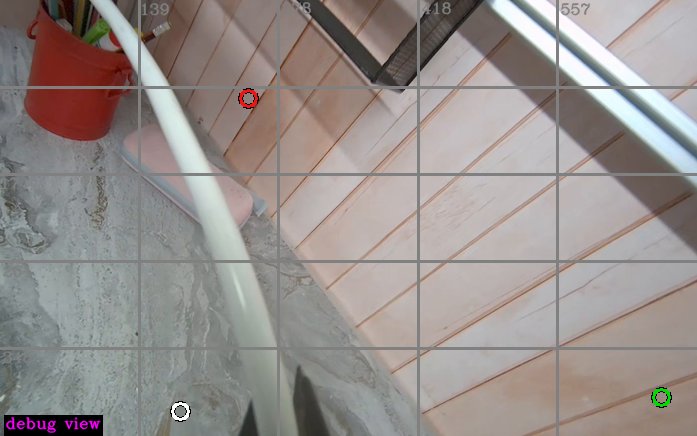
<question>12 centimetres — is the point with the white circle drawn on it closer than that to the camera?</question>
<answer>Nope.</answer>
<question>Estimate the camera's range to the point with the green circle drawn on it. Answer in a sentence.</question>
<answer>I'd estimate 41.8 centimetres.</answer>
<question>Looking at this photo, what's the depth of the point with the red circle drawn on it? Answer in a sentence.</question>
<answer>The camera is 51.4 centimetres from the point with the red circle drawn on it.</answer>
